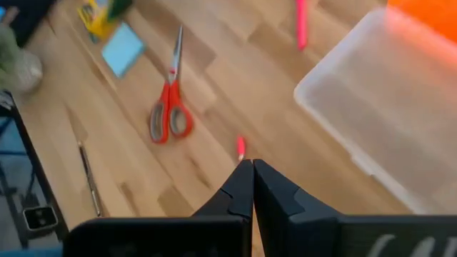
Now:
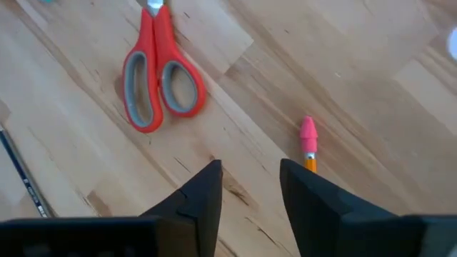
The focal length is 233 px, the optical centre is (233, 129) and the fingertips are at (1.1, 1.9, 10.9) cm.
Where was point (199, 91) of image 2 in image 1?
[189, 123]
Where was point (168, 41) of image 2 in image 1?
[175, 97]
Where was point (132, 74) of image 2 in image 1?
[155, 114]
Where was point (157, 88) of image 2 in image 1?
[167, 121]
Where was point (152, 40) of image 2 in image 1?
[167, 96]
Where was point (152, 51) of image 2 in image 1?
[167, 102]
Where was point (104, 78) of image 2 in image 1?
[140, 116]
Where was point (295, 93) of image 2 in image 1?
[236, 124]
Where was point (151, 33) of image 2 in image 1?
[167, 93]
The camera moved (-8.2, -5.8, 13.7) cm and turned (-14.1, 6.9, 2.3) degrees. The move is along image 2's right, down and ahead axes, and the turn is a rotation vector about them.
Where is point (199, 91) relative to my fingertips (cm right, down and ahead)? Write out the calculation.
In image 1: (189, 123)
Lens distortion: small
Without the rotation = (189, 123) rotated by (14.1, -6.9, -2.3) degrees = (155, 65)
Parallax in x = 155 - 199 = -44 px
Pixels from centre = 155 - 233 = -78 px
Depth = (focal length * move right - pixels from centre * move ahead) / parallax = (233 * (-8.2) - (-78) * 13.7) / (-44) = (-1910.6 - (-1068.6)) / (-44) = -842 / (-44) = 19.1 cm
Right of the camera = (x - centre x) * depth / focal length = (199 - 233) * 19.1 / 233 = -2.8 cm
Down from the camera = (y - centre y) * depth / focal length = (91 - 129) * 19.1 / 233 = -3.1 cm
Offset = (right, down, depth) - fingertips = (-2.8, -3.1, 19.1) - (1.1, 1.9, 10.9) = (-3.9, -5.0, 8.2) cm
Between the fingers? no
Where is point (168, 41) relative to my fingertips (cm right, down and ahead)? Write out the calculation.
In image 1: (175, 97)
Lens distortion: small
Without the rotation = (175, 97) rotated by (14.1, -6.9, -2.3) degrees = (136, 36)
Parallax in x = 136 - 168 = -32 px
Pixels from centre = 136 - 233 = -97 px
Depth = (focal length * move right - pixels from centre * move ahead) / parallax = (233 * (-8.2) - (-97) * 13.7) / (-32) = (-1910.6 - (-1328.9)) / (-32) = -581.7 / (-32) = 18.2 cm
Right of the camera ~ -5.1 cm
Down from the camera ~ -7.0 cm
Offset = (right, down, depth) - fingertips = (-5.1, -7.0, 18.2) - (1.1, 1.9, 10.9) = (-6.2, -8.9, 7.3) cm
Between the fingers? no
